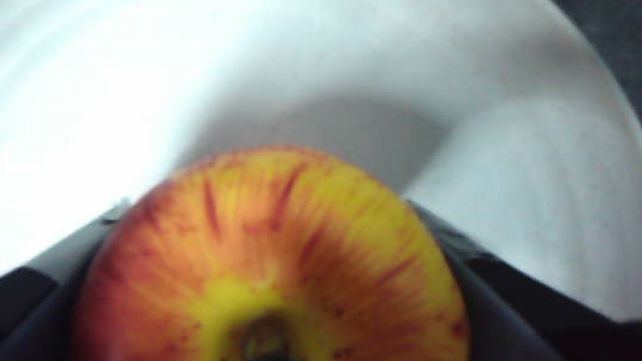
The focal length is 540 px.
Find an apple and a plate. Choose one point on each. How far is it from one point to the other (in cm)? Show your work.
Apple: at (269, 271), depth: about 8.3 cm
Plate: at (174, 54), depth: about 14.5 cm
Difference in the image plane: about 4.7 cm
Depth difference = 14.5 - 8.3 = 6.2 cm
Total distance = sqrt(difference in the image plane^2 + depth difference^2) = sqrt(4.7^2 + 6.2^2) = 7.8 cm
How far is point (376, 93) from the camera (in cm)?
14.1
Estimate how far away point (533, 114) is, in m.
0.126
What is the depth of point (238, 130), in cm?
14.9
